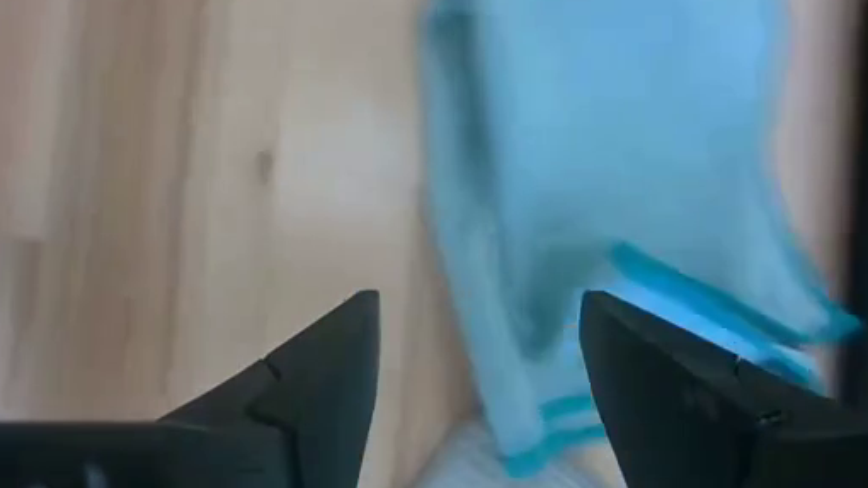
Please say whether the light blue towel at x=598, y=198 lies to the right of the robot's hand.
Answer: yep
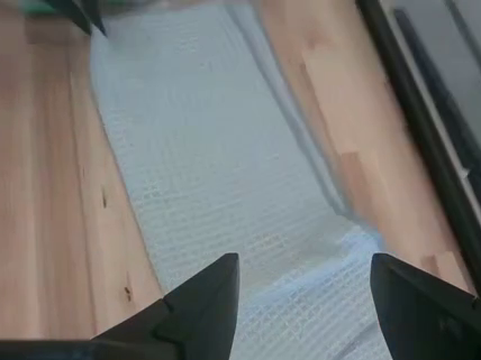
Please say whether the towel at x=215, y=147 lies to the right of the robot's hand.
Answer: nope
